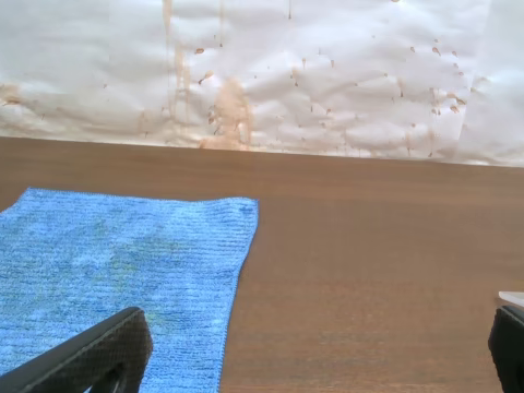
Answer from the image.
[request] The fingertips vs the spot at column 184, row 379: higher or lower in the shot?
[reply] higher
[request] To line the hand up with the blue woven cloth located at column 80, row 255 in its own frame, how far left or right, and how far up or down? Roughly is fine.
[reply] left 25 centimeters, then down 14 centimeters
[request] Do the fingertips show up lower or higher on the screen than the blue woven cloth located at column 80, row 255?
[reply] lower
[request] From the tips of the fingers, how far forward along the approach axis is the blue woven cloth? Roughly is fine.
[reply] around 20 centimeters
